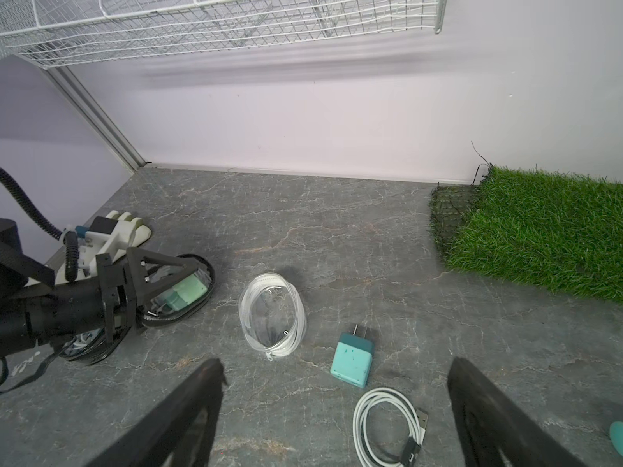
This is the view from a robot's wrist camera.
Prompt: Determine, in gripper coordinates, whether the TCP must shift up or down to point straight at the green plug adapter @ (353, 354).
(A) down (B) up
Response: A

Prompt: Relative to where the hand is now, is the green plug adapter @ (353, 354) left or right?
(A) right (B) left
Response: A

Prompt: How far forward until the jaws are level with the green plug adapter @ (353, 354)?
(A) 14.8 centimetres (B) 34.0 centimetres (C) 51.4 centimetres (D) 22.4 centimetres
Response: A

